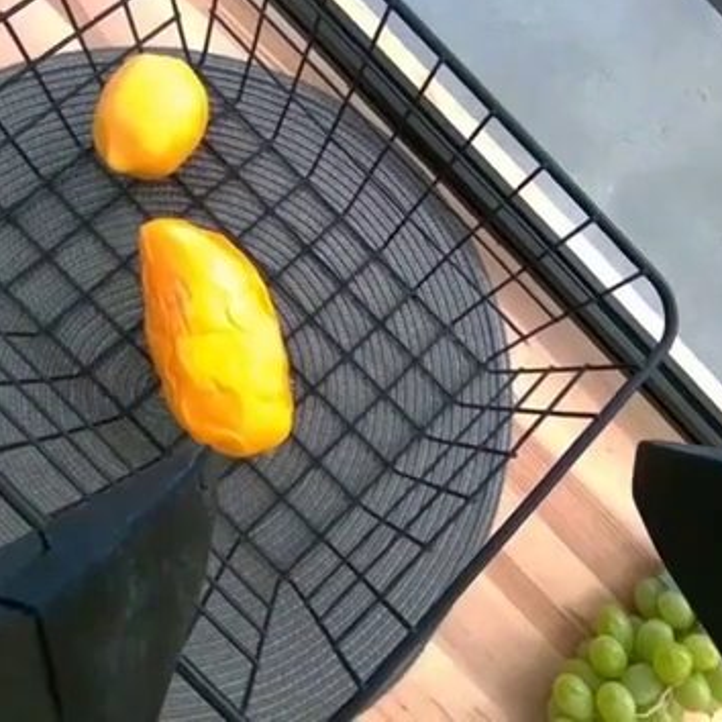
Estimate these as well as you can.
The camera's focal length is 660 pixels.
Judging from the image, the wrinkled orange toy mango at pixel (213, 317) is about 110 mm long.
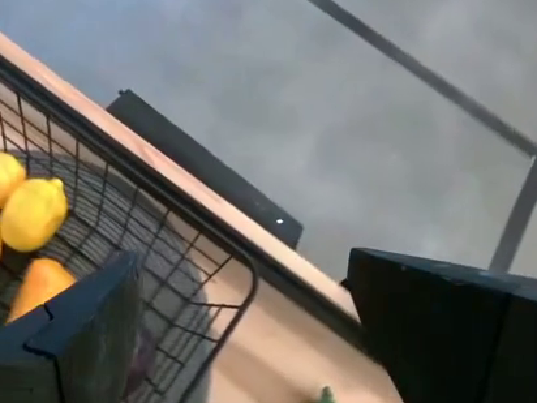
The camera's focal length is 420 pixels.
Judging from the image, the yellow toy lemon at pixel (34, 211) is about 70 mm long.
